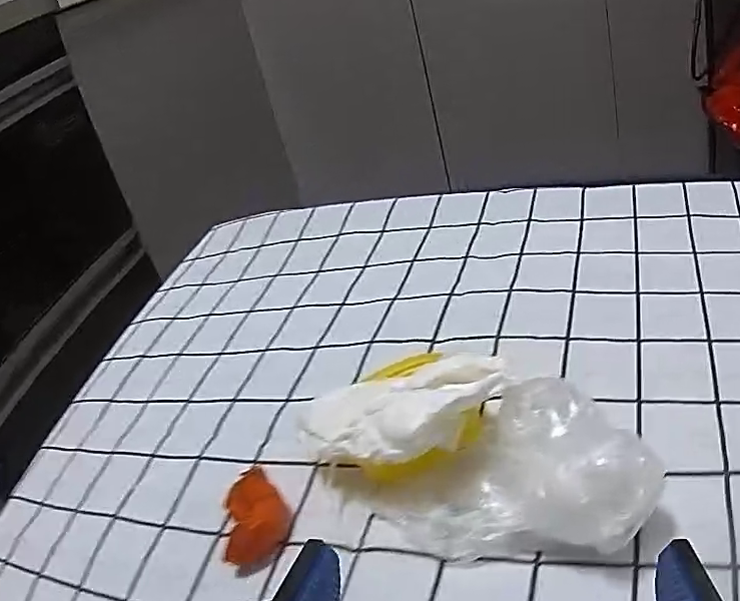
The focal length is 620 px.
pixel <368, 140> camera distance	128.2 centimeters
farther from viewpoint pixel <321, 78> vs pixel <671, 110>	pixel <321, 78>
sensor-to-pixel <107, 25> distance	84.5 centimeters
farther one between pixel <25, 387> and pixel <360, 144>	pixel <360, 144>
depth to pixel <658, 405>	26.5 centimeters
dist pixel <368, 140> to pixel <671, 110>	61.0 centimeters
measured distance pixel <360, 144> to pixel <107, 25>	60.9 centimeters
